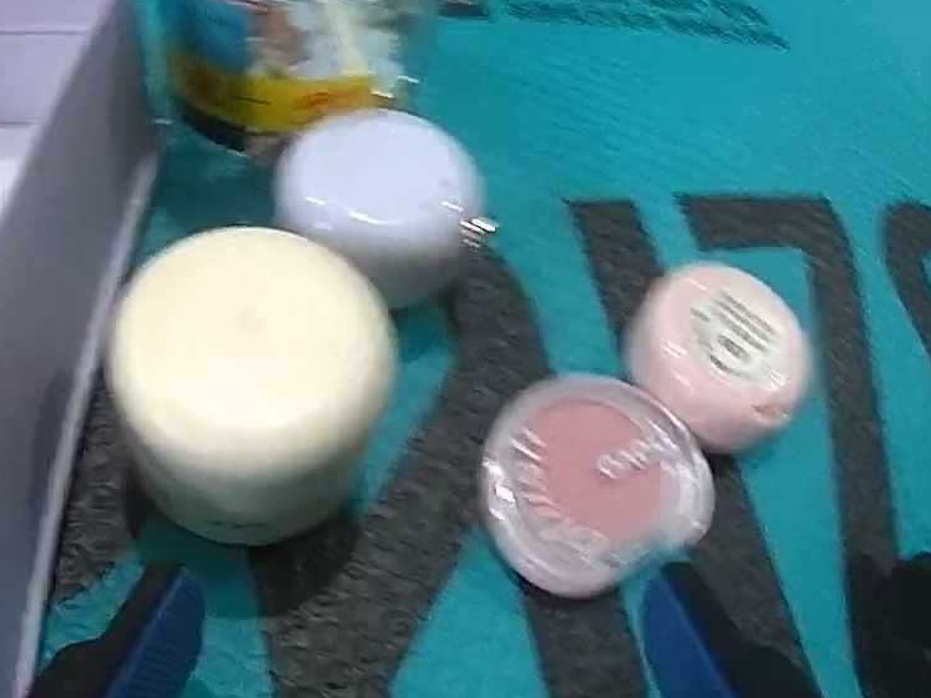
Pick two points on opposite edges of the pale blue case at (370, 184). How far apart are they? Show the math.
Real size ≈ 4.8 cm
Opposite edges: (301, 133), (464, 255)
Size in pixels = √((464 - 301)² + (255 - 133)²) = 204 px
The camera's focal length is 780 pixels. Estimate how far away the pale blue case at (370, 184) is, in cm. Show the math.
Depth = focal length × real size / size in pixels = 780 × 4.8 / 204 = 18.4 cm
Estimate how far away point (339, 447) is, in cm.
13.0
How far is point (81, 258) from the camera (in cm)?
15.3
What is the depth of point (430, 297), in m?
0.198
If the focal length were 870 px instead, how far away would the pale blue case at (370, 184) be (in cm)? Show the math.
Depth = focal length × real size / size in pixels = 870 × 4.8 / 204 = 20.5 cm
